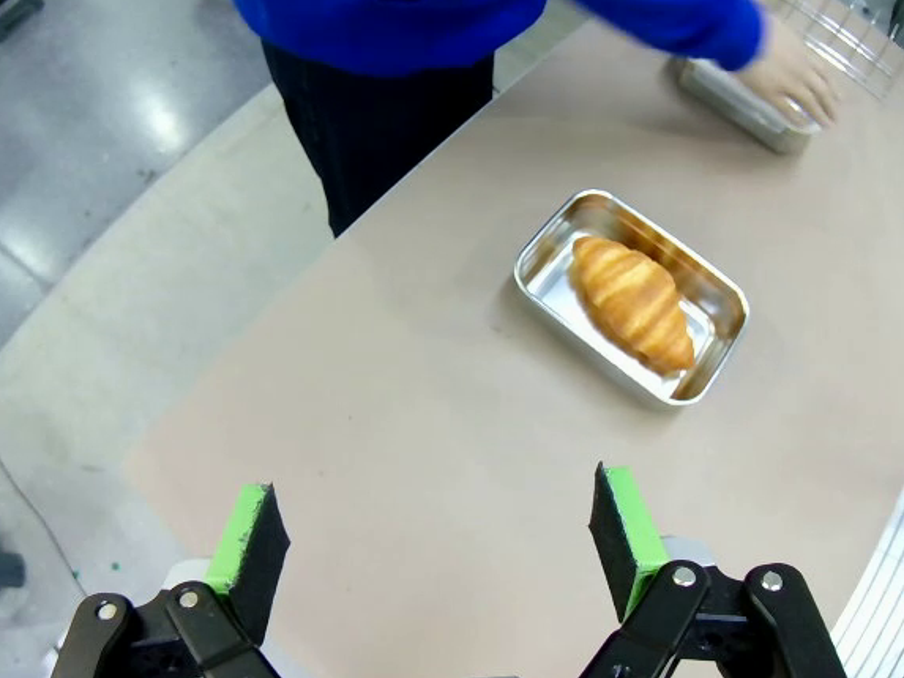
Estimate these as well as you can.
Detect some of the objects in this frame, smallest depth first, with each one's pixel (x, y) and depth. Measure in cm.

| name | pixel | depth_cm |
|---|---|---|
| croissant | [631, 298] | 45.3 |
| silver metal tray | [717, 311] | 46.9 |

